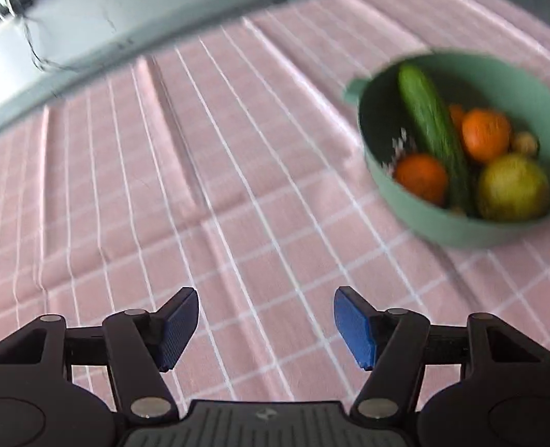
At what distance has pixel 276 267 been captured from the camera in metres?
0.31

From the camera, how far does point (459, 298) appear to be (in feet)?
0.89

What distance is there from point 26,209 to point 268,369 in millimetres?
352

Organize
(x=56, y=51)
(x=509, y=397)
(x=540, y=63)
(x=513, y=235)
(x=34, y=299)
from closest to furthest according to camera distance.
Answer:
(x=509, y=397)
(x=513, y=235)
(x=34, y=299)
(x=540, y=63)
(x=56, y=51)

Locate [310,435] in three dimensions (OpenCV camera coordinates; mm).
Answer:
(5, 32, 52)

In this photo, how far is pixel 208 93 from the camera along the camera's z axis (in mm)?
455

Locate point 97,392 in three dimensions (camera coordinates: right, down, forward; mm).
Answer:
(-145, 142, 275)

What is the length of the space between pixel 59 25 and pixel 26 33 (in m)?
0.15

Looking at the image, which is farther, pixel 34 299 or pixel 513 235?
pixel 34 299

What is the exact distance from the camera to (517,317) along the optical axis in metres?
0.25

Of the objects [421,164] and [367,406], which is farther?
[421,164]

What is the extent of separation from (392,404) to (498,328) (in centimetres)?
5.0

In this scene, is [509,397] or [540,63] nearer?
[509,397]

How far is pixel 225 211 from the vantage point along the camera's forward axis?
35.2 centimetres

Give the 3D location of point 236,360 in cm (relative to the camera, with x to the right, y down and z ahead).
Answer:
(-2.8, 10.3, 27.7)

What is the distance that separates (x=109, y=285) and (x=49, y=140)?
0.28 m

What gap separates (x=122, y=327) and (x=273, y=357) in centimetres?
19.3

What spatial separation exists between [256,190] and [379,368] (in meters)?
0.29

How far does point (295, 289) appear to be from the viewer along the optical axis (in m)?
0.30

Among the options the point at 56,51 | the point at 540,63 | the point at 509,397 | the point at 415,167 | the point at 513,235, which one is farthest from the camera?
the point at 56,51

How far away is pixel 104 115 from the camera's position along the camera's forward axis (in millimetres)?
474

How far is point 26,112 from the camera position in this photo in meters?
1.31

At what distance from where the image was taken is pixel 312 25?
1.666ft
